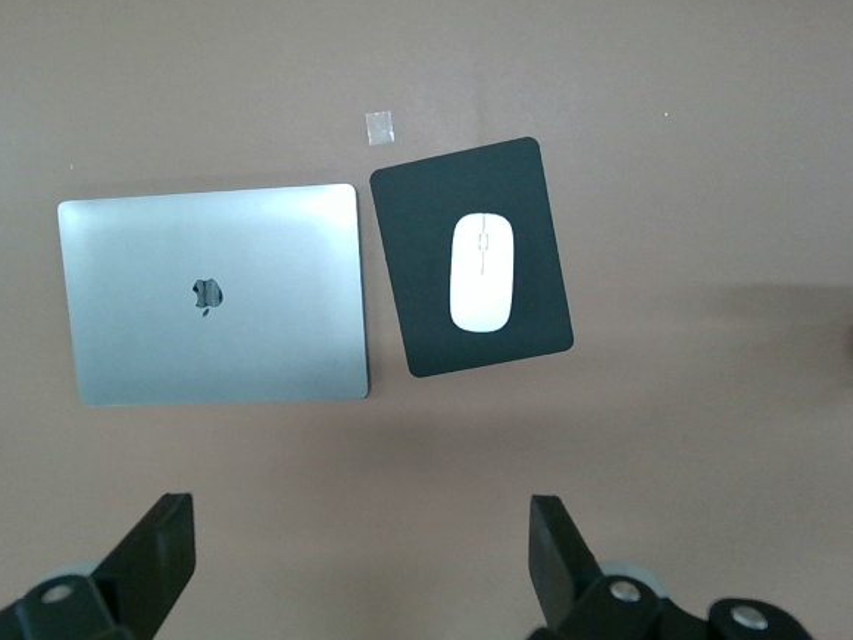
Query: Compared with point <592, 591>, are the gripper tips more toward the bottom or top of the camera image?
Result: top
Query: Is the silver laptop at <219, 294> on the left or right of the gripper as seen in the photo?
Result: left
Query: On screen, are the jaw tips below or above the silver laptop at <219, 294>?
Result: below
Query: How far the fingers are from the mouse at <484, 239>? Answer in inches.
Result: 16.0 inches
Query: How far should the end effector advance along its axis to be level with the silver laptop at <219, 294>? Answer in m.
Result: 0.403 metres
